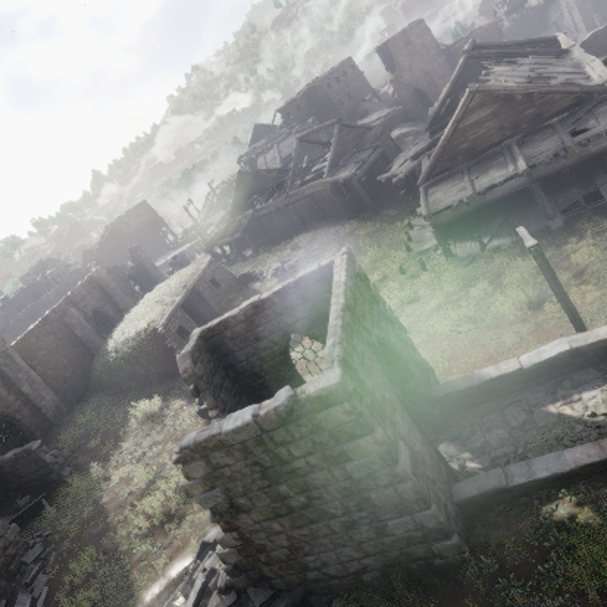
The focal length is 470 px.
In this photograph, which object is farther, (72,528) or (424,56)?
(424,56)

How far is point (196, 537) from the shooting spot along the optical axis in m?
15.8

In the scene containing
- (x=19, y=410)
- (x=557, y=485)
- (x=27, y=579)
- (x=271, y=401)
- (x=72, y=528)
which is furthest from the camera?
(x=19, y=410)

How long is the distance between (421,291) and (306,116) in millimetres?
47274

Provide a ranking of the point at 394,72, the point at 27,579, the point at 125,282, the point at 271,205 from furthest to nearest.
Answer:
1. the point at 394,72
2. the point at 271,205
3. the point at 125,282
4. the point at 27,579

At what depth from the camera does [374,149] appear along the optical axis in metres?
35.3

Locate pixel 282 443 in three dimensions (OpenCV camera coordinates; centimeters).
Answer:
(-46, 266, 965)

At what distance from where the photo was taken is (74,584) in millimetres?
16172

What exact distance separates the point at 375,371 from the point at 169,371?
16.6 m

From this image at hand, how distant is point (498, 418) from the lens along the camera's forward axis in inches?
526

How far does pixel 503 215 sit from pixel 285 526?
18487 millimetres

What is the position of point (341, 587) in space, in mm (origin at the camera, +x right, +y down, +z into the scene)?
(751, 6220, 11621)

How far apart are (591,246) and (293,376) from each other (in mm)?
12264

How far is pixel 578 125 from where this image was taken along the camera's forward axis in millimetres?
20291

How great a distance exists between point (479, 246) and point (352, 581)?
1628 cm

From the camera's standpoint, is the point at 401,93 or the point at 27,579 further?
the point at 401,93

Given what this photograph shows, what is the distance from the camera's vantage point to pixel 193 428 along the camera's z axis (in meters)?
21.0

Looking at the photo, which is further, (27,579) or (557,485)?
(27,579)

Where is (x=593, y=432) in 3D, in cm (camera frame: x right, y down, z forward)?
(611, 265, 1129)

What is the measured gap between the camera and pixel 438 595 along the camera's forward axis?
10.3m

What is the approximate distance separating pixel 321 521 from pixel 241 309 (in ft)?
21.2

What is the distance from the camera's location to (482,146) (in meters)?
22.6

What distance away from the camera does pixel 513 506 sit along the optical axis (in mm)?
11054
